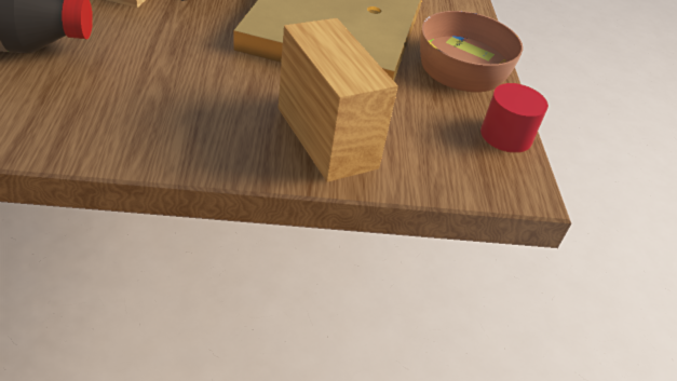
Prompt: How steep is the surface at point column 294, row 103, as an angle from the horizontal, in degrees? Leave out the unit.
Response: 90

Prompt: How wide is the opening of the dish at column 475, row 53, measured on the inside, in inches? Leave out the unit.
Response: 3.3

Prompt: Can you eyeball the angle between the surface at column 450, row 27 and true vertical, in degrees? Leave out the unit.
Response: 11

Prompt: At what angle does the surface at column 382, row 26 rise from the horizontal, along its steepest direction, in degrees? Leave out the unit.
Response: 0

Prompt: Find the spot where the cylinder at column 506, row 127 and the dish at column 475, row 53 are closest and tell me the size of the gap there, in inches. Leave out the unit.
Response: 1.2

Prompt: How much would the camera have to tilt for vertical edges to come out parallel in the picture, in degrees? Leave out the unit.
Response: 44

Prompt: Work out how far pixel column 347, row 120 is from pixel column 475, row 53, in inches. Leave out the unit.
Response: 8.4

